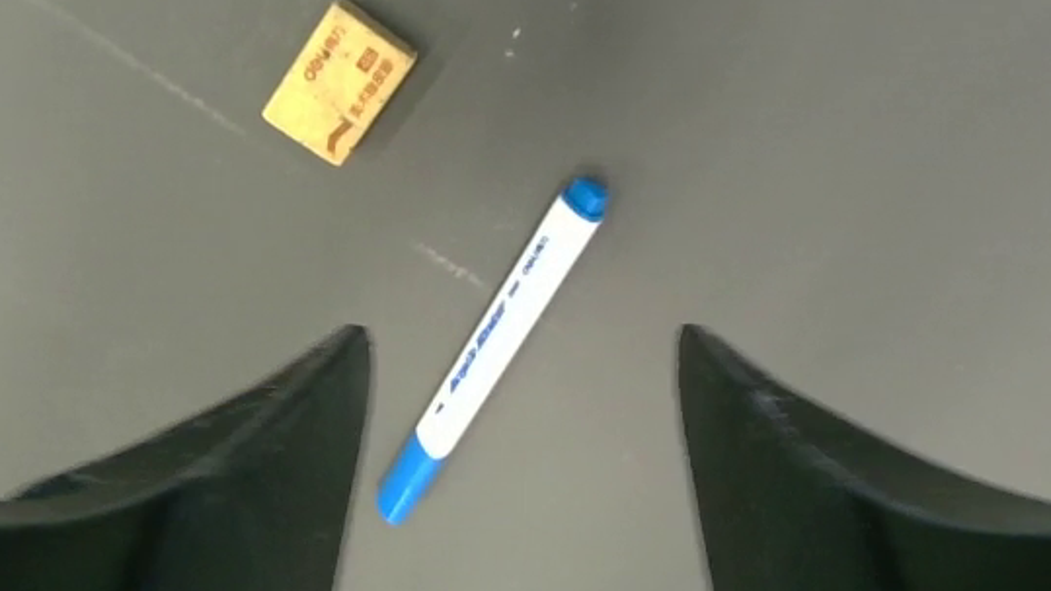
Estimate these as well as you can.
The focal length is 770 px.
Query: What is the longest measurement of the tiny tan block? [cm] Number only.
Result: 3.4
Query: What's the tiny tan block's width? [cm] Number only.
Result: 2.1
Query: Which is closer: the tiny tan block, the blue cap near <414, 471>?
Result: tiny tan block
